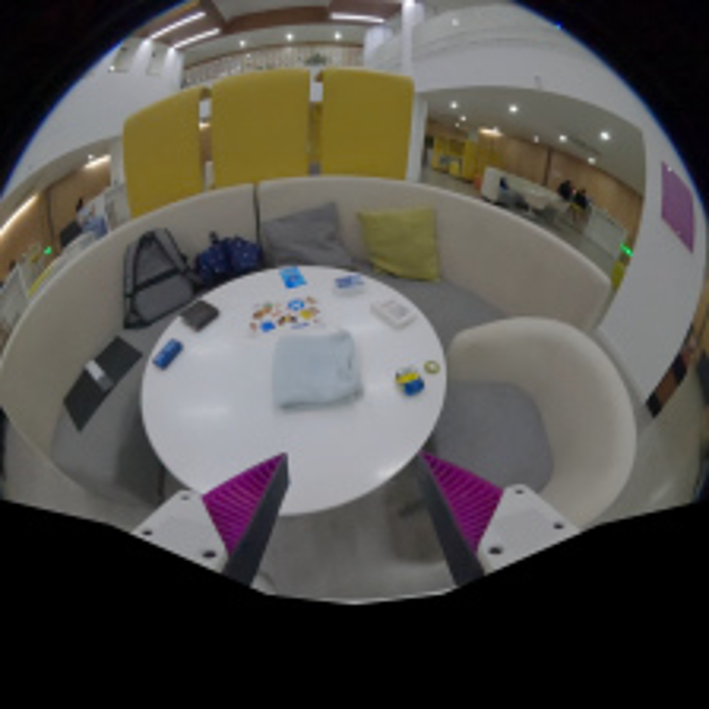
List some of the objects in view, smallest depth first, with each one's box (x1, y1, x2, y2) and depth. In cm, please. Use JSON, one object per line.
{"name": "blue and yellow object", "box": [396, 367, 424, 396], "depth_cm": 60.6}
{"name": "blue can", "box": [152, 339, 184, 370], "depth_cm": 62.4}
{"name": "folded light blue cloth", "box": [272, 329, 361, 408], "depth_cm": 62.6}
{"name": "black wallet", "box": [180, 301, 218, 332], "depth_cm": 73.6}
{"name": "white box", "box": [370, 301, 415, 329], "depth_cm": 76.7}
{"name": "sticker sheet", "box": [250, 294, 323, 336], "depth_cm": 79.6}
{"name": "blue packet", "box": [279, 266, 307, 288], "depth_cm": 92.3}
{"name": "gray backpack", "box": [123, 228, 196, 329], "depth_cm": 108.7}
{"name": "gray pillow", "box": [263, 203, 354, 269], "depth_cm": 133.4}
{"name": "yellow-green pillow", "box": [358, 209, 440, 282], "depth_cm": 134.4}

